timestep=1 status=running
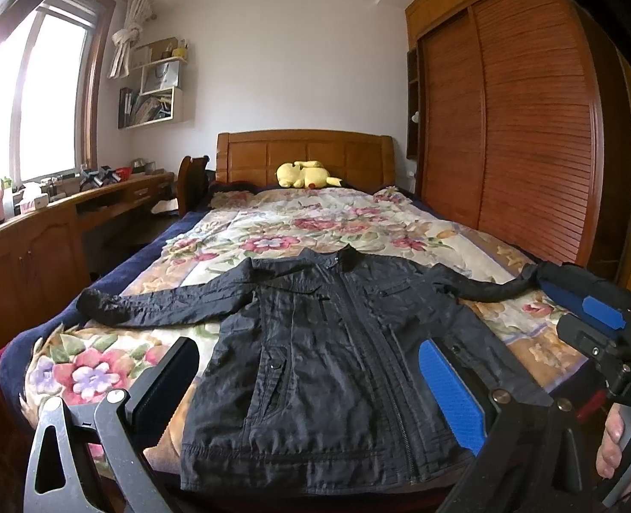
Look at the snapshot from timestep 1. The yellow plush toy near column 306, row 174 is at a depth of 1.777 metres.
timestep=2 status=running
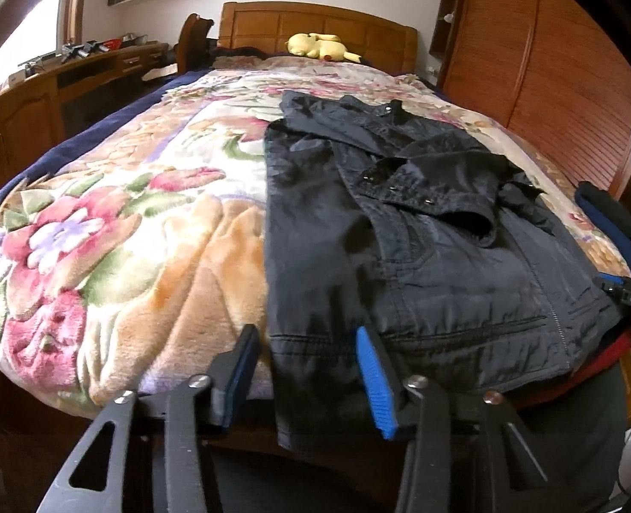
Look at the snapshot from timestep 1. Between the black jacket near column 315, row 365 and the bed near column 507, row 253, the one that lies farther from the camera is the bed.
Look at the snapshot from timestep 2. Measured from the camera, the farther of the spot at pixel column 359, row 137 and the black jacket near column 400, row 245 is the spot at pixel column 359, row 137.
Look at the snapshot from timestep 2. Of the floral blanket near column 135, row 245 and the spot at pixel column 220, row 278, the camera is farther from the floral blanket near column 135, row 245.
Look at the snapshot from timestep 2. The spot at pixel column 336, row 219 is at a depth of 0.163 metres.
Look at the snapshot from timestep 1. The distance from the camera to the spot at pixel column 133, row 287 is 0.563 metres.
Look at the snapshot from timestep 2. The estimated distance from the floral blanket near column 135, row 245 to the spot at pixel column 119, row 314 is 0.060 metres.
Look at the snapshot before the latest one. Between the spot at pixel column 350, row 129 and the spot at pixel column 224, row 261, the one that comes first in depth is the spot at pixel column 224, row 261.
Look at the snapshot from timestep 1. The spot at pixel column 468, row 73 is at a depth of 1.025 metres.
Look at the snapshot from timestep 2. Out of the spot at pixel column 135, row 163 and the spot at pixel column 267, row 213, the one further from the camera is the spot at pixel column 135, row 163.
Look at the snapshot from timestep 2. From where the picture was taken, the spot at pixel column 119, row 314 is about 0.115 metres away.
